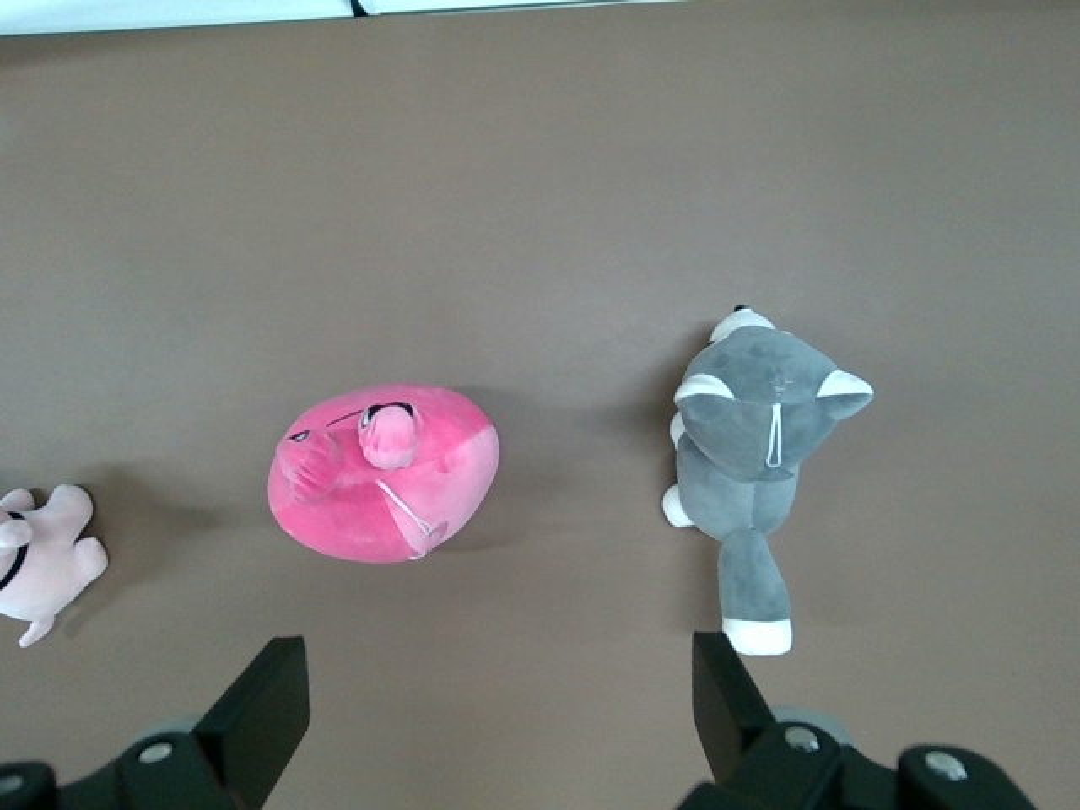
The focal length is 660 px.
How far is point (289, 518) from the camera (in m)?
0.46
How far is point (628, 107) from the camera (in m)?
0.61
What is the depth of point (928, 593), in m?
0.61
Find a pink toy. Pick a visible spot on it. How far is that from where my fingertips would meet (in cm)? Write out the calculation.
Where the fingertips would meet: pixel (501, 645), depth ≈ 16.4 cm
Pink toy: pixel (380, 473), depth ≈ 45.5 cm
Ahead = object depth - fingertip depth = 45.5 - 16.4 = 29.1 cm
Right of the fingertips ≈ -10.3 cm
Down from the fingertips ≈ -1.4 cm
Total distance = sqrt(ahead^2 + right^2 + down^2) = sqrt(29.1^2 + (-10.3)^2 + (-1.4)^2) = 30.9 cm
